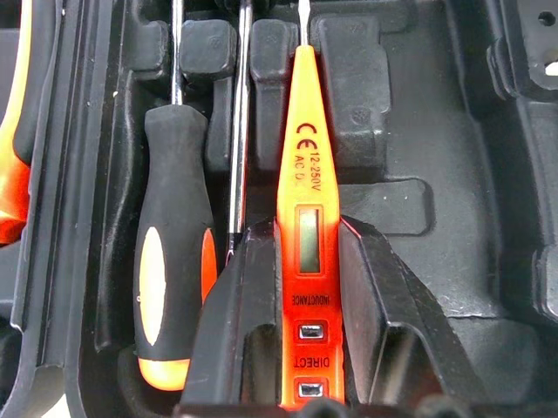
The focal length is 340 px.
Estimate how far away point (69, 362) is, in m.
0.09
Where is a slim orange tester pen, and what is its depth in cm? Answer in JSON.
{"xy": [301, 166], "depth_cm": 9.5}
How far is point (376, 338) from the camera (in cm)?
6.2
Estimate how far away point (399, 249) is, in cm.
10.9
